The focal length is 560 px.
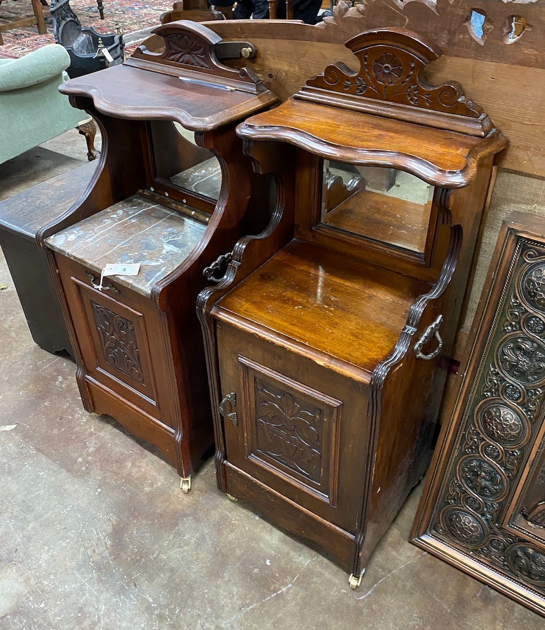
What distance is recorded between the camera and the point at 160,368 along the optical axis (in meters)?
1.86

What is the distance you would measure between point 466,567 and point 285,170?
1372mm

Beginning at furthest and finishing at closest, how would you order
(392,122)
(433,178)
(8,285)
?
1. (8,285)
2. (392,122)
3. (433,178)

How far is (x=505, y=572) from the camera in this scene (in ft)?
5.67

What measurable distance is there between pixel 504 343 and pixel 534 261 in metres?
0.23

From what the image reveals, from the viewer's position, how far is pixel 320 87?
4.89ft

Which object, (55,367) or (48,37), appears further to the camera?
(48,37)

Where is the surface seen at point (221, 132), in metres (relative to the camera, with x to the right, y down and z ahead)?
(-0.14, -0.50, 1.53)

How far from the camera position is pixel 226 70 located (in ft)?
5.38

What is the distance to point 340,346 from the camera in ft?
4.63

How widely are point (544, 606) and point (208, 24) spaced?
6.57 feet

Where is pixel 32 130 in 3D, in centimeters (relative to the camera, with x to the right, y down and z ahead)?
(-174, -134, 404)

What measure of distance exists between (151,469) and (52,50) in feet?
10.4

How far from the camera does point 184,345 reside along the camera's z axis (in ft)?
5.87

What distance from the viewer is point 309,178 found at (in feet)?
5.45

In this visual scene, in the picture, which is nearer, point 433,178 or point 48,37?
point 433,178

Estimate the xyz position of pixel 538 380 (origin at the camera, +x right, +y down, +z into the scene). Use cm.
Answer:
(66, 16, 140)

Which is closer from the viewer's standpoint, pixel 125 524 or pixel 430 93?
pixel 430 93

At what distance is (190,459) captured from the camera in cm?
203

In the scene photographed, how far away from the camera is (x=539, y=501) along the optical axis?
1.56 metres

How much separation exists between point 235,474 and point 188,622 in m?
0.47

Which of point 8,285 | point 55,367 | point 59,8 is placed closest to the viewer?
point 55,367

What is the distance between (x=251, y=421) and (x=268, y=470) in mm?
188
